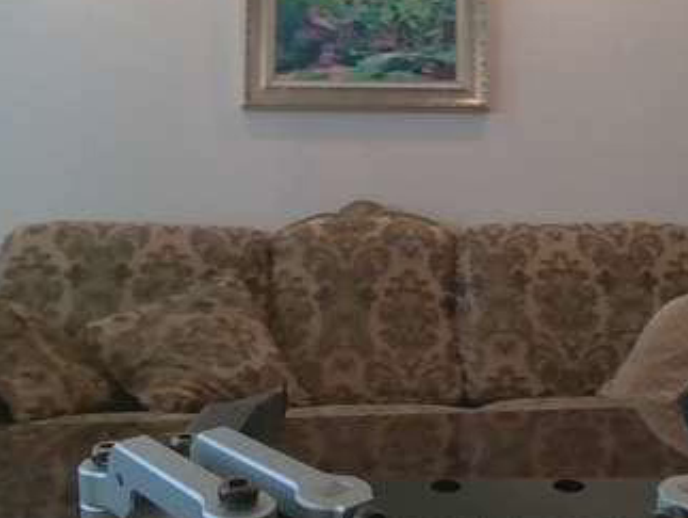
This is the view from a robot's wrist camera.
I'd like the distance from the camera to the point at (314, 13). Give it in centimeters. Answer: The depth of the point at (314, 13) is 262.5 centimeters.
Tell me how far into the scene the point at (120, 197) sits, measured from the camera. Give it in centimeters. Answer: In camera coordinates, the point at (120, 197) has a depth of 258.8 centimeters.
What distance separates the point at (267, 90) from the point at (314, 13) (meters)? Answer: The Euclidean distance from the point at (267, 90) to the point at (314, 13) measures 0.289 meters.
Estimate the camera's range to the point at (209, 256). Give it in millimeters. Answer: The distance between the lens and the point at (209, 256) is 2286 millimeters.
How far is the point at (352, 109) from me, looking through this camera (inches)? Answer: In this image, the depth of the point at (352, 109) is roughly 102.4 inches.
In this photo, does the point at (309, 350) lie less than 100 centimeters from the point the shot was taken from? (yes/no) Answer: no
